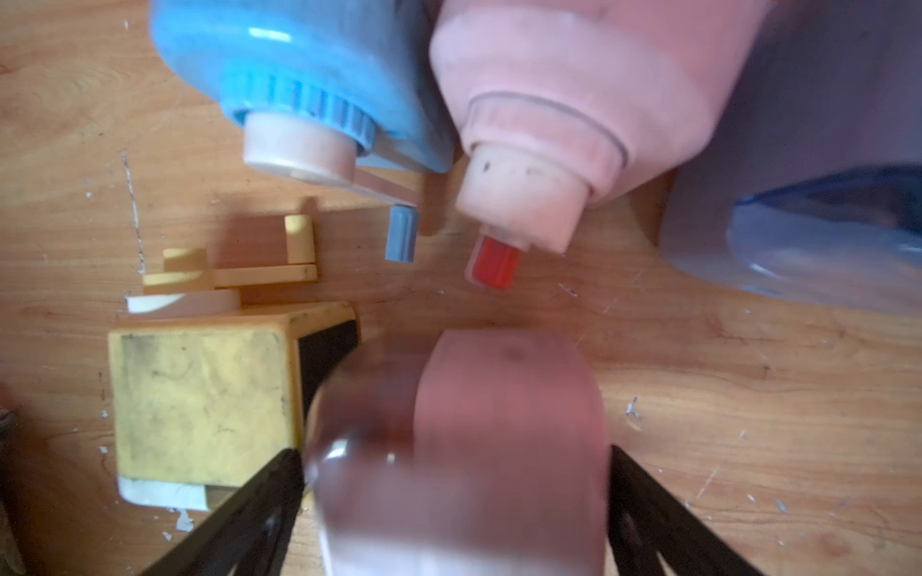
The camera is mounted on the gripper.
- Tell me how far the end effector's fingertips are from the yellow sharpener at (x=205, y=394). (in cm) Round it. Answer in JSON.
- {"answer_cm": 8}
